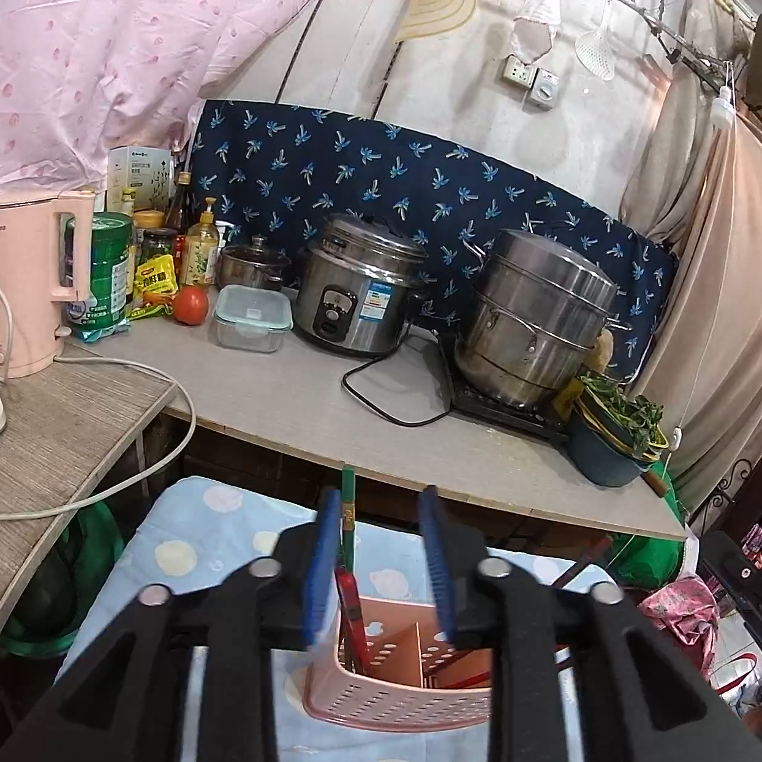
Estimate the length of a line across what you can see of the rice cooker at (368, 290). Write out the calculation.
Physical size ≈ 24.1 cm
Edge pixels: (302, 275), (417, 301)
Apparent size = √((417 − 302)² + (301 − 275)²) = 118 px
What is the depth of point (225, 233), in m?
0.85
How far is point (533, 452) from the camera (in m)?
0.69
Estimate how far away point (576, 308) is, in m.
0.59
